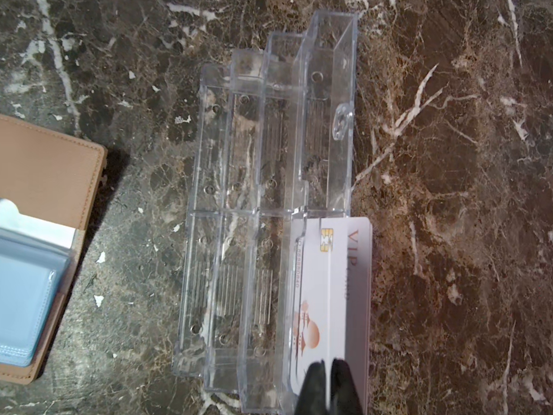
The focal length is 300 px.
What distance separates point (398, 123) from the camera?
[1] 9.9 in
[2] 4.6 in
[1] 9.9 in

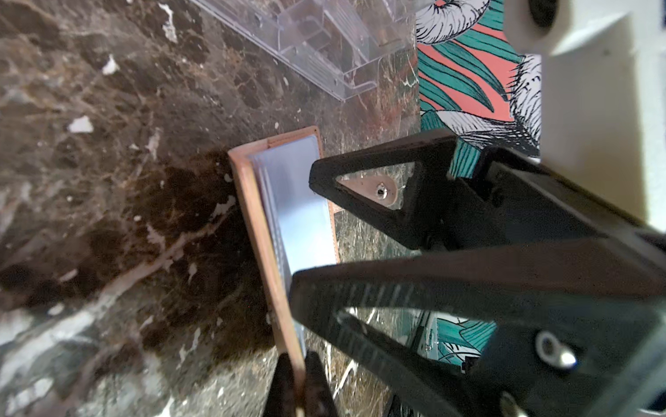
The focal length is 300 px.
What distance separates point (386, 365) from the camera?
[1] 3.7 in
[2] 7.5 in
[1] 3.7 in

